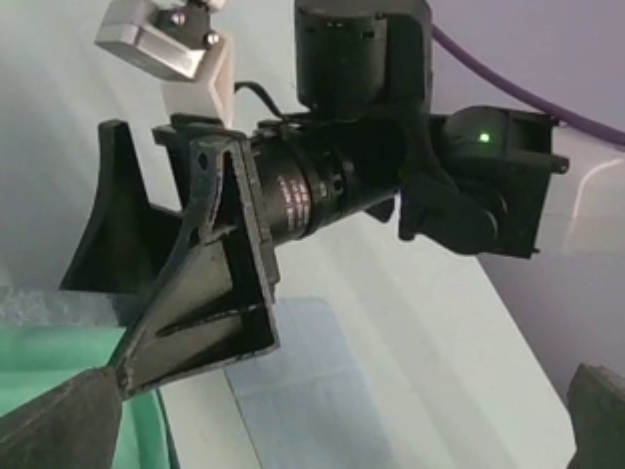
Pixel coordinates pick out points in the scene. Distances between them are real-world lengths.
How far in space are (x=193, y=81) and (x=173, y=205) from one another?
0.193 metres

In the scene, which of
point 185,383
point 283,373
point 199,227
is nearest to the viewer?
point 199,227

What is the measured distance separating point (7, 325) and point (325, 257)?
14.55 inches

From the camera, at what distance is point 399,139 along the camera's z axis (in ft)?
1.355

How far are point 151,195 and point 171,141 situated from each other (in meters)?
0.142

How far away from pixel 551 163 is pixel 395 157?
0.275 feet

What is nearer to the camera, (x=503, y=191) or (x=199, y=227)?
(x=199, y=227)

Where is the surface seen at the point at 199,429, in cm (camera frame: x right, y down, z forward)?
(-6.5, 11.4, 45.3)

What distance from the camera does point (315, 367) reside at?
1.847 feet

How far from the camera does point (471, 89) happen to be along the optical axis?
923 millimetres

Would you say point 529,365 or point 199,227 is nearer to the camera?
point 199,227

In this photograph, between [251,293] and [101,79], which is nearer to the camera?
[251,293]

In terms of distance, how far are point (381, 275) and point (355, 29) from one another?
0.354 m

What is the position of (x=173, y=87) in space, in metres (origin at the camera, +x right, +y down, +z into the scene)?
(-0.065, -0.069, 0.376)

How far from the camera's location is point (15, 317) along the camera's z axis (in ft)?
0.994

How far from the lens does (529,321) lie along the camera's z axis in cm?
92.6

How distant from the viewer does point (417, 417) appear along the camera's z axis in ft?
2.063

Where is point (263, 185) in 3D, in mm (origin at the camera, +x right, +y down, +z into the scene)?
(-23, -24, 386)

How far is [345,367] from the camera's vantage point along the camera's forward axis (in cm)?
59.0

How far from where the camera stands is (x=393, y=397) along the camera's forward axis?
24.23 inches

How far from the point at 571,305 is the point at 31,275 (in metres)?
0.660

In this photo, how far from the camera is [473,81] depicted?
920 mm

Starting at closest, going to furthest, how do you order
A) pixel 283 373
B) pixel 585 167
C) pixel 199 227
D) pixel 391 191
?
pixel 199 227, pixel 585 167, pixel 391 191, pixel 283 373
